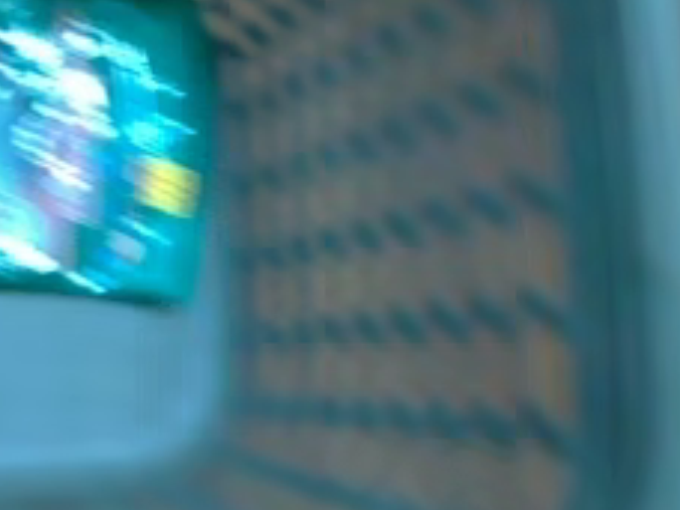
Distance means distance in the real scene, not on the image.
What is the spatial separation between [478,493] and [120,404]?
0.185 meters

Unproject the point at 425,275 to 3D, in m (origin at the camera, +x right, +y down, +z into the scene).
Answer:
(0.029, 0.007, 0.334)

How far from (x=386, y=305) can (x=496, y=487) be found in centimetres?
8.5

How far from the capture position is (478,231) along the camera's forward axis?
310 millimetres

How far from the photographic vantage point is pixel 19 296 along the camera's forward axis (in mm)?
406

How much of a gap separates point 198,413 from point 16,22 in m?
0.187

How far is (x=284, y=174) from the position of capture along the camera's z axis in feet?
1.344

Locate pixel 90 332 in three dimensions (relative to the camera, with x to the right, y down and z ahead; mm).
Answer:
(-108, 33, 418)

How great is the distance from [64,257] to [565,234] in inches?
8.80

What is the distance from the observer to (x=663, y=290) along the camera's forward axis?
257mm

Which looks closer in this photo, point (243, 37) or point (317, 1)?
point (317, 1)

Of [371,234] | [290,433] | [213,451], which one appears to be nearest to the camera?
[371,234]

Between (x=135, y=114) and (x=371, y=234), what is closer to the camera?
(x=371, y=234)

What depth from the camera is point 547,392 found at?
0.283m

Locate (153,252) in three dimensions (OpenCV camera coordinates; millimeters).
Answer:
(-82, -2, 426)

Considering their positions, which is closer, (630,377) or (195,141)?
(630,377)

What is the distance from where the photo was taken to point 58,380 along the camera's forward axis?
410 mm

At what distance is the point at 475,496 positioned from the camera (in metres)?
0.296

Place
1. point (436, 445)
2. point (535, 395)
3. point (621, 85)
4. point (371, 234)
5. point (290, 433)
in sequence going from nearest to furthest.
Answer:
point (621, 85)
point (535, 395)
point (436, 445)
point (371, 234)
point (290, 433)

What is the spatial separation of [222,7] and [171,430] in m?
0.190

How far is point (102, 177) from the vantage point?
418 millimetres

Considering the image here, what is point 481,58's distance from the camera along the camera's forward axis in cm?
30.5
